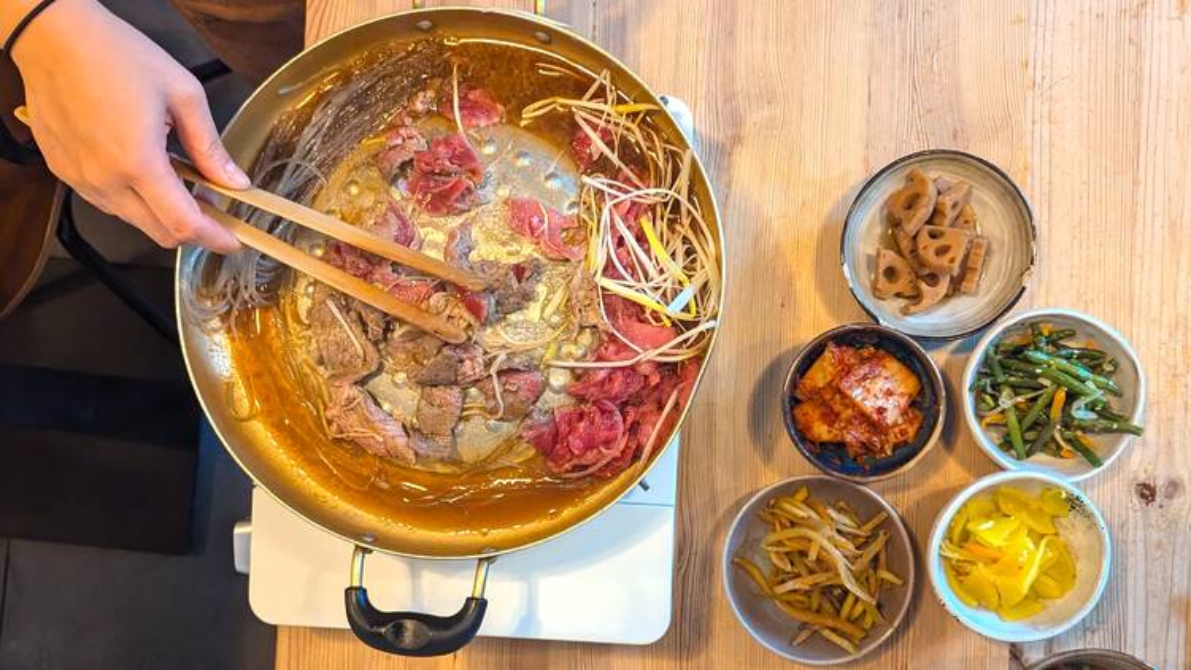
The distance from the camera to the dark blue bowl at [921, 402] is 67.4 centimetres.
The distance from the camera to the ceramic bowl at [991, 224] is 69.0 centimetres.
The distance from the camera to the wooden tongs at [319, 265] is 67.3 centimetres.
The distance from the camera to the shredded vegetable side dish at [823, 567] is 69.2 centimetres.
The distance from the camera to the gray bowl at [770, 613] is 70.1 centimetres.
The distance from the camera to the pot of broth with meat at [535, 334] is 71.7 centimetres.
